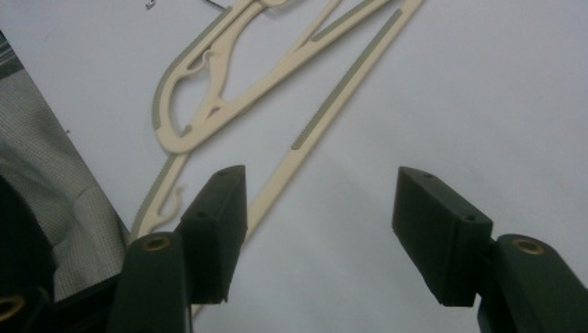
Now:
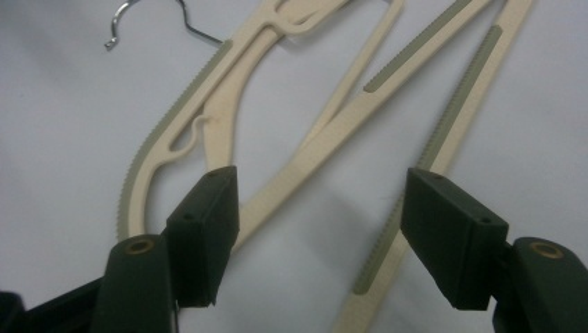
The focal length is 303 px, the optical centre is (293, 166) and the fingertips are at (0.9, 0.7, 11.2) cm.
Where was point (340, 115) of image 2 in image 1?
[295, 54]
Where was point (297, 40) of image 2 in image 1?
[275, 11]
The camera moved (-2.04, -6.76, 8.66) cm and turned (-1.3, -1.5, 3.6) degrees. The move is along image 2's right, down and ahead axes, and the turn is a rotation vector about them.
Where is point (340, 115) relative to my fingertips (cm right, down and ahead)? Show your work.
Same point in image 1: (295, 54)
Lens distortion: small
Corrected for the turn = (295, 54) rotated by (1.3, 1.5, -3.6) degrees = (296, 46)
Disparity in y = 46 - 115 = -69 px
Pixels from centre = 46 - 166 = -120 px
Depth = (focal length × move down - pixels from centre × move ahead) / disparity = (303 × (-6.76) - (-120) × 8.66) / (-69) = (-2048.28 - (-1039.2)) / (-69) = -1009.08 / (-69) = 14.6 cm
Right of the camera = (x - centre x) × depth / focal length = (340 - 293) × 14.6 / 303 = 2.3 cm
Down from the camera = (y - centre y) × depth / focal length = (115 - 166) × 14.6 / 303 = -2.5 cm
From the fingertips = (right, down, depth) - fingertips = (2.3, -2.5, 14.6) - (0.9, 0.7, 11.2) = (1.4, -3.2, 3.4) cm
If I closed now, would that point be between the fingertips? no
